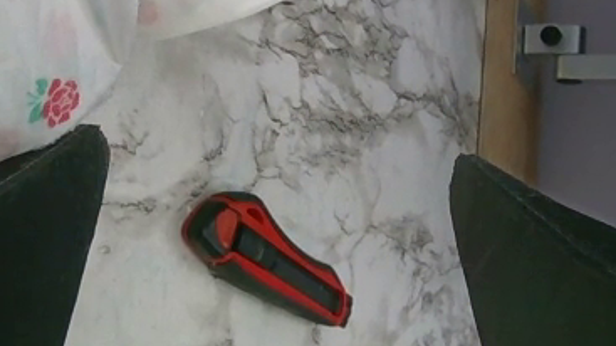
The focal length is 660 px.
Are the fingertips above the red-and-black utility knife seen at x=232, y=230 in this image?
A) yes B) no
A) yes
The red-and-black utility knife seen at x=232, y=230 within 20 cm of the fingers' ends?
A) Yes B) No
A) Yes
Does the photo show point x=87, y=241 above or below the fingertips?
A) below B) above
A) below
